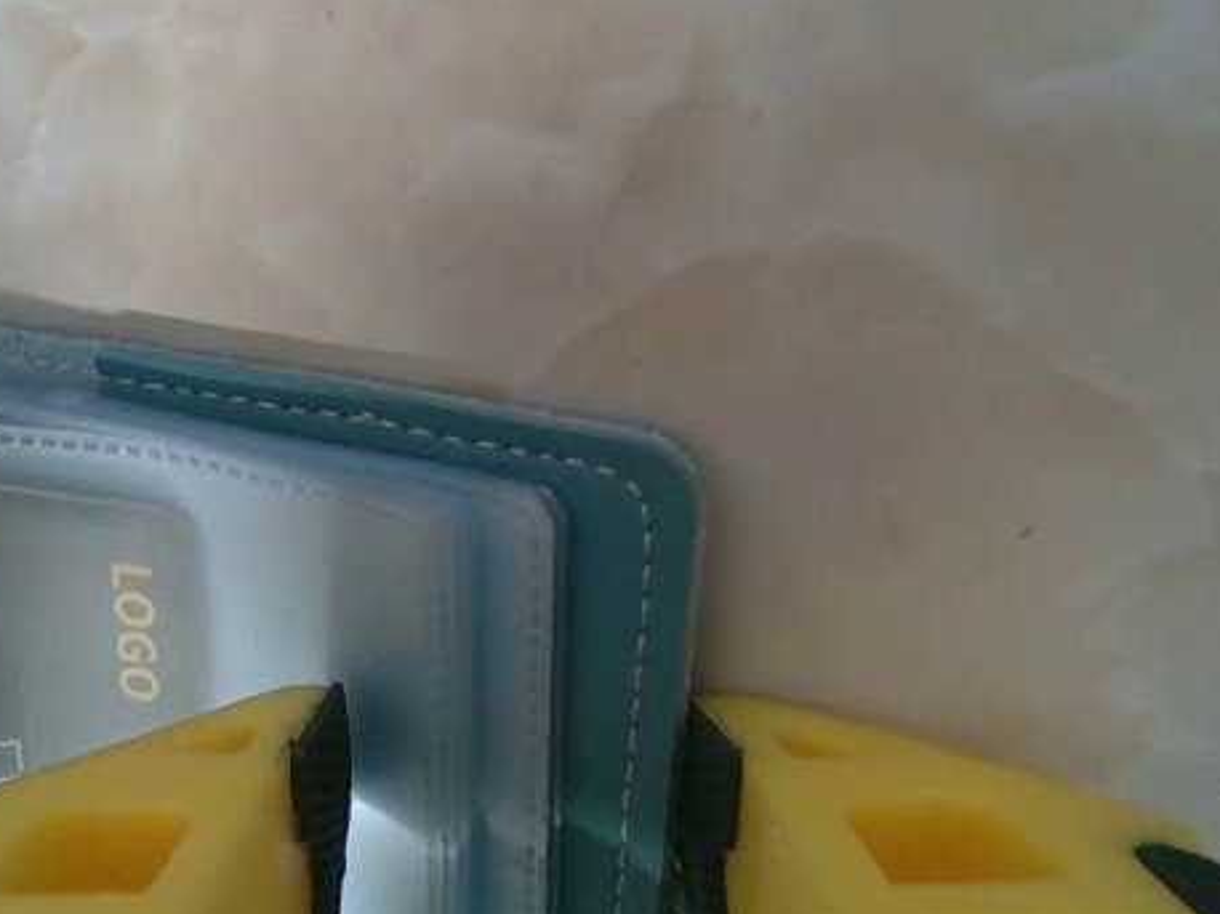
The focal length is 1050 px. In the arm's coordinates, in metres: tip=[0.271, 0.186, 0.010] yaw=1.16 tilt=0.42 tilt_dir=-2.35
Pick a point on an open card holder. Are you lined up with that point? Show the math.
Open card holder: at (611, 491)
Where the gripper would land: (521, 737)
Gap right in the image ≈ 0.008 m
Gap up in the image ≈ 0.025 m
Image right, in the arm's axes = (cos(yaw), sin(yaw)) = (cos(1.16), sin(1.16)) = (0.399, 0.917)
Image up, in the arm's axes = (-sin(yaw), cos(yaw)) = (-0.917, 0.399)
Move = gap right × image right + gap up × image up = 0.008 × (0.399, 0.917) + 0.025 × (-0.917, 0.399) = (-0.020, 0.017) m
Goal = tip + move = (0.271, 0.186) + (-0.020, 0.017) = (0.251, 0.203) m
Distance to move = √((-0.020)² + 0.017²) = 0.026 m
Lined up (within 0.02 m)? 0.026 ≥ 0.02, so no
